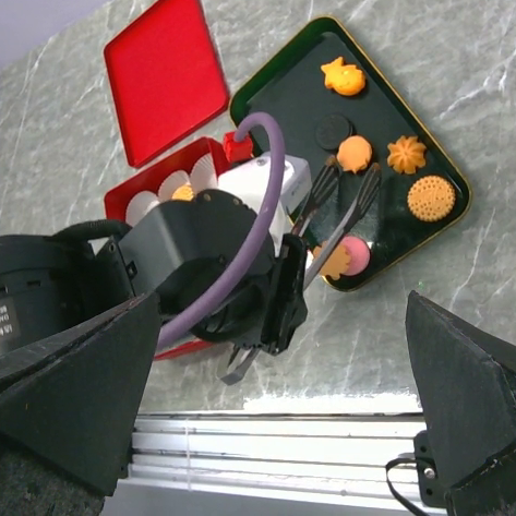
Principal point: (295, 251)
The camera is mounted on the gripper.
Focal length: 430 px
how far away is the black disc from the gripper's fingertips in x, y and z? use m and camera axes x right, y down, z forward, measuring from the fingertips. [0.052, -0.165, 0.368]
